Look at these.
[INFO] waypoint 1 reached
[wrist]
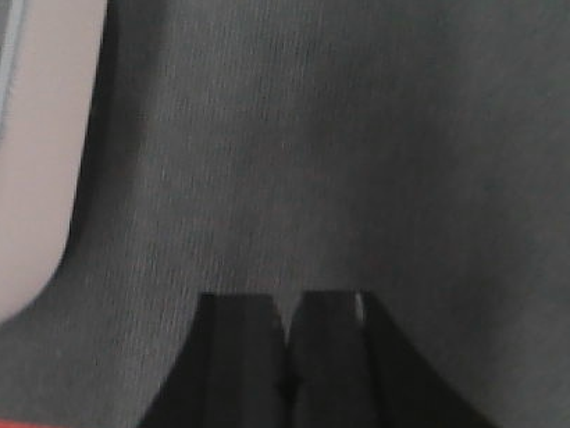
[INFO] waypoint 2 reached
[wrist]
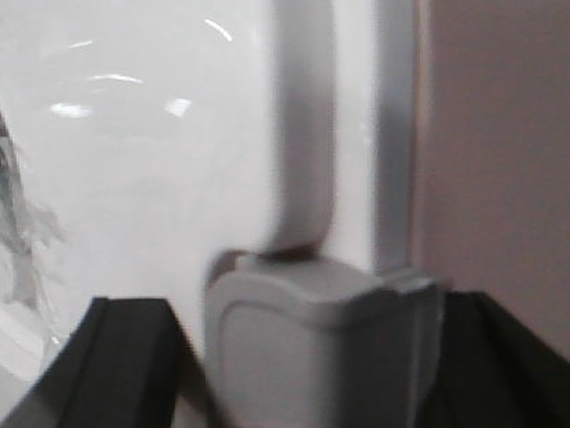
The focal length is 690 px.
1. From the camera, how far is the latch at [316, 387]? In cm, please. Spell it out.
Nine centimetres.
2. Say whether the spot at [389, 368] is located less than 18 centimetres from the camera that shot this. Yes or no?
Yes.
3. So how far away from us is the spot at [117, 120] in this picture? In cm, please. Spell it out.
Twelve centimetres.
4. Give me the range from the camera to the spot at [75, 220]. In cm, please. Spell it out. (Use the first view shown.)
Thirty-one centimetres.
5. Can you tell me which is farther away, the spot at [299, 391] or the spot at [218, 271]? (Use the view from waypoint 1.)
The spot at [218, 271].
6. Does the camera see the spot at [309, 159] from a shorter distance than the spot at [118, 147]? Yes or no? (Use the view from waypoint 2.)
Yes.
